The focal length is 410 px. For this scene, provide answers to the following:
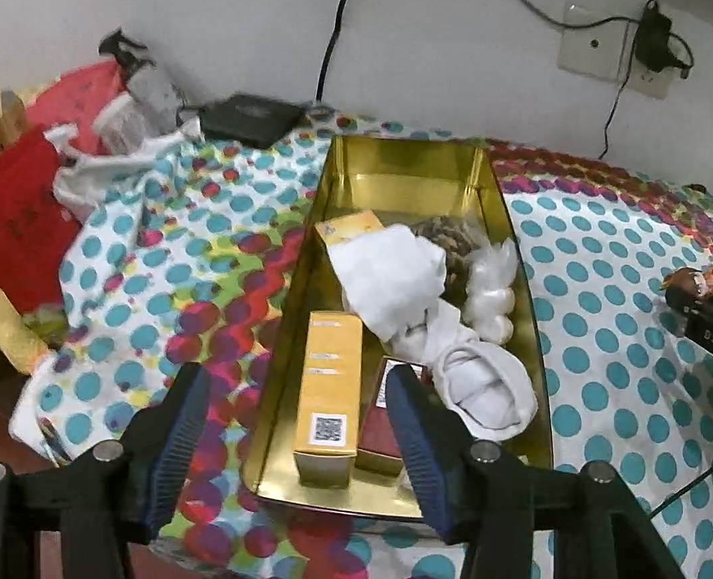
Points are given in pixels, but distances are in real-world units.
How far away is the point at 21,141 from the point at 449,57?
1.695 feet

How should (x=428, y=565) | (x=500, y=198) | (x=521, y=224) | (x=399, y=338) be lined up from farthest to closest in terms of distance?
(x=521, y=224)
(x=500, y=198)
(x=399, y=338)
(x=428, y=565)

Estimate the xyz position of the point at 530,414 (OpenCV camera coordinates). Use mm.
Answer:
(95, 67, 200)

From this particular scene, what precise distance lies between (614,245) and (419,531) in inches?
13.24

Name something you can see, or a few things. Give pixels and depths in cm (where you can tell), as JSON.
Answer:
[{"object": "white sock", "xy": [437, 328], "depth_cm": 25.3}, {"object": "gold-lined tin box", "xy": [411, 173], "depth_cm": 40.8}, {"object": "yellow carton", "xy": [328, 395], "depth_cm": 20.1}, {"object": "dark red box", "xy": [380, 428]}, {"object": "dotted cloth", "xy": [605, 267], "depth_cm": 34.7}]

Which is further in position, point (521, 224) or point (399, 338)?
point (521, 224)

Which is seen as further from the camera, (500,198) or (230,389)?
(500,198)

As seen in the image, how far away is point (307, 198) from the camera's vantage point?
15.74 inches

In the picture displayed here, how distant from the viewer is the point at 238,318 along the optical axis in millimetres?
301

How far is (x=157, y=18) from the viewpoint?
0.438m

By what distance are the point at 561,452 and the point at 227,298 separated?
0.271m

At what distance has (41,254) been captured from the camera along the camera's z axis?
0.346 m

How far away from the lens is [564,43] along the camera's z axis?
0.383m

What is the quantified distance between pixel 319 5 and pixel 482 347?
43.7 centimetres

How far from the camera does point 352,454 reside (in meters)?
0.181

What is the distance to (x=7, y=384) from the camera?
378 mm

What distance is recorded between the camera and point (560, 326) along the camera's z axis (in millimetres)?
304

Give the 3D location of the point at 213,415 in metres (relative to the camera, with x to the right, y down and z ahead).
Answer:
(-0.090, 0.083, 0.247)
